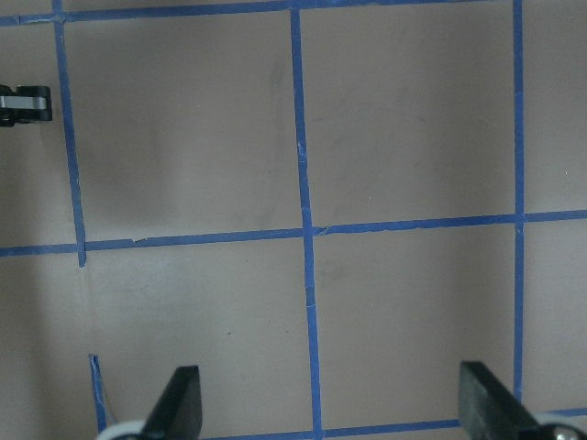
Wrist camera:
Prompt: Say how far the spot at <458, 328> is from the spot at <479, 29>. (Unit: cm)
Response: 32.9 cm

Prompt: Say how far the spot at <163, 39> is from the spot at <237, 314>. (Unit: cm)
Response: 30.4 cm

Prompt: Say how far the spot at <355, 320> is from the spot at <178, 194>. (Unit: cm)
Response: 24.2 cm

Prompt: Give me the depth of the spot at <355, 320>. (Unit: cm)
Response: 48.6 cm

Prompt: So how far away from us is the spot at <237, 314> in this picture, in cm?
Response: 48.0 cm

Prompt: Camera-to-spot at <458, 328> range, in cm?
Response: 49.1 cm

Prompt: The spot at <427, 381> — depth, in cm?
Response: 49.8 cm

